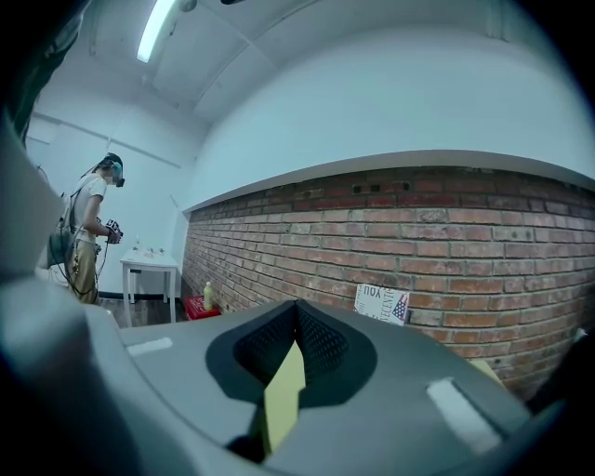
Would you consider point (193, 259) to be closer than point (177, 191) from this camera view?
Yes

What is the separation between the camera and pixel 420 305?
34.2 cm

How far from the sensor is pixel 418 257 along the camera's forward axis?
376mm

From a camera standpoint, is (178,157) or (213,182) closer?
(213,182)

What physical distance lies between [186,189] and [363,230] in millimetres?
2495

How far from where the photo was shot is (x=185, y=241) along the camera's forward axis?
179.3cm

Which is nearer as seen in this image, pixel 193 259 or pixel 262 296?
pixel 262 296

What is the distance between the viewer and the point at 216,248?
3.677 feet

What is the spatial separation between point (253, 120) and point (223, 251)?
1090mm

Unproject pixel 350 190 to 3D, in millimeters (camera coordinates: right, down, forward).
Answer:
(221, -185, 553)

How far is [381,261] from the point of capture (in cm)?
44.5

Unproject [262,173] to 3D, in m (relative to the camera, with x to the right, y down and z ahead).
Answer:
(-0.180, -0.318, 0.690)

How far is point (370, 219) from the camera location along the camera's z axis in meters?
0.49

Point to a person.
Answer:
(87, 231)

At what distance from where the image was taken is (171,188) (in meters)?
1.65

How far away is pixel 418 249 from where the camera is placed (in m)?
0.38

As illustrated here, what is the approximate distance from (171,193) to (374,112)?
252.8 cm

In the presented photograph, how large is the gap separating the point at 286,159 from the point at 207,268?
117.2 cm
